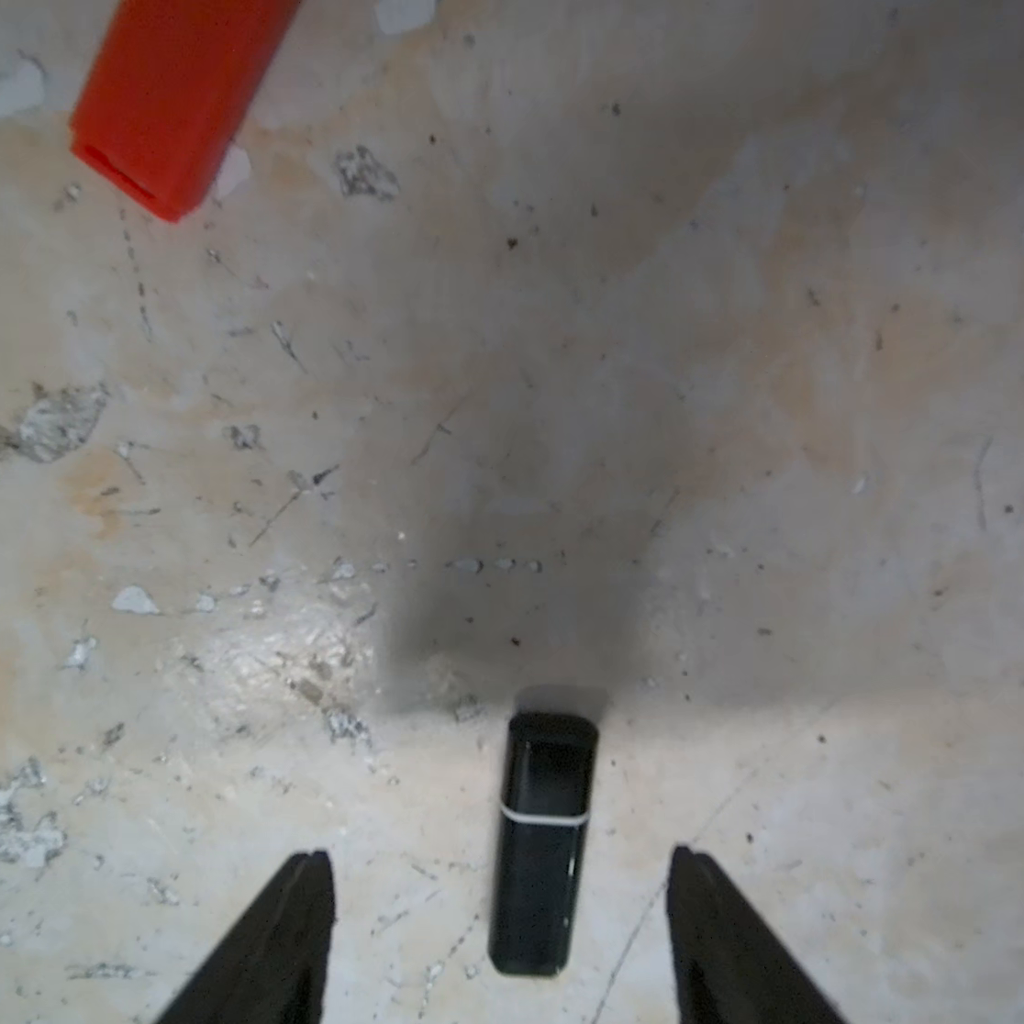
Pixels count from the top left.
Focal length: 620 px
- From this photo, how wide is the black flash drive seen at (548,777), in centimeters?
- 1.6 centimeters
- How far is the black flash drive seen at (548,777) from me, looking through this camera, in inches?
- 4.5 inches
